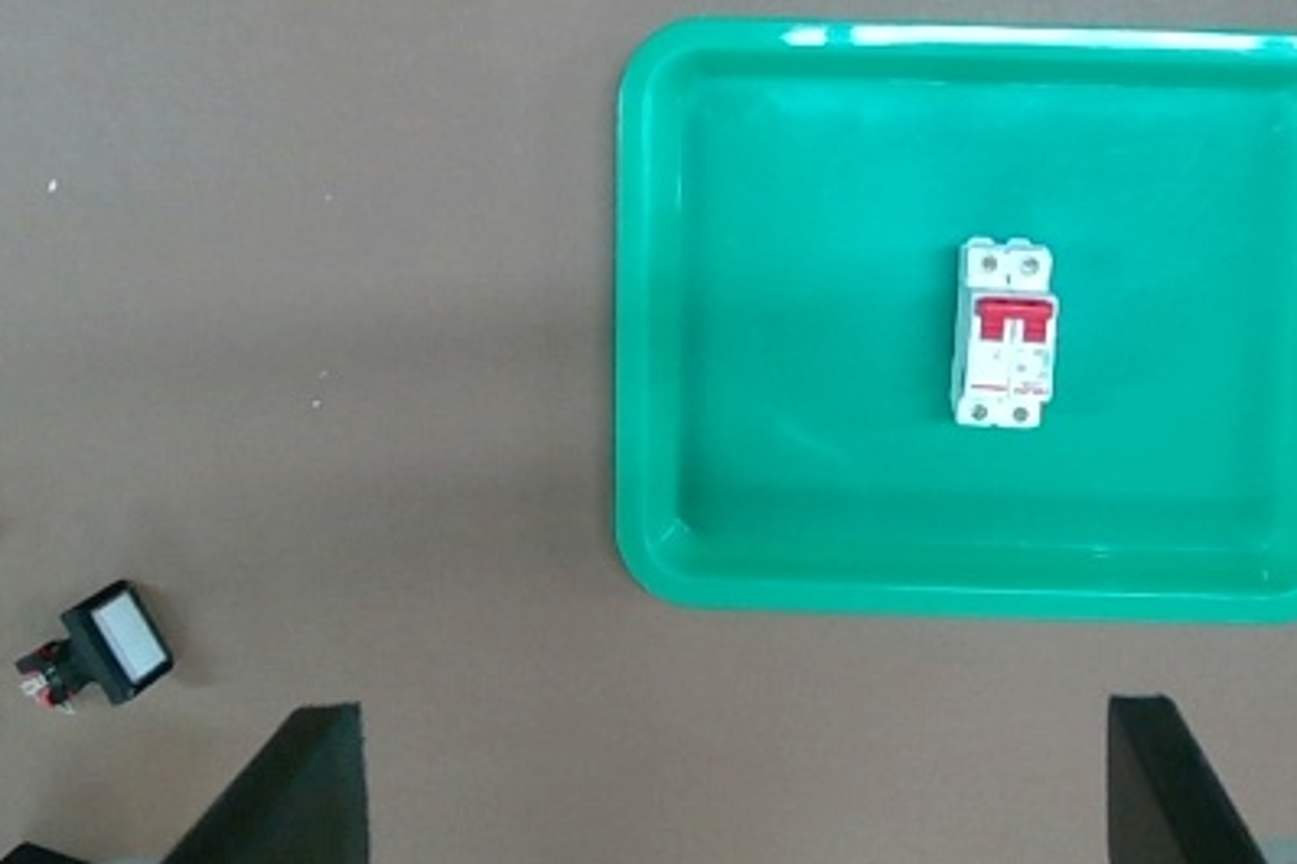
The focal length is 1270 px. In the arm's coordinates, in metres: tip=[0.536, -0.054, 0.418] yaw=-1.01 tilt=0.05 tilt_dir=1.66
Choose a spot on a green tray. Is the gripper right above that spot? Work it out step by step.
Green tray: pixel (806, 174)
Going straight down, the gripper lands at: (825, 305)
Error right in the picture ≈ -0.008 m
Error up in the picture ≈ 0.061 m
Picture right, in the arm's axes = (cos(yaw), sin(yaw)) = (cos(-1.01), sin(-1.01)) = (0.532, -0.847)
Picture up, in the arm's axes = (-sin(yaw), cos(yaw)) = (0.847, 0.532)
Move = error right × picture right + error up × picture up = -0.008 × (0.532, -0.847) + 0.061 × (0.847, 0.532) = (0.047, 0.039) m
New position = tip + move = (0.536, -0.054) + (0.047, 0.039) = (0.583, -0.015) m
Distance to move = √(0.047² + 0.039²) = 0.061 m
Lined up (within 0.02 m)? 0.061 ≥ 0.02, so no
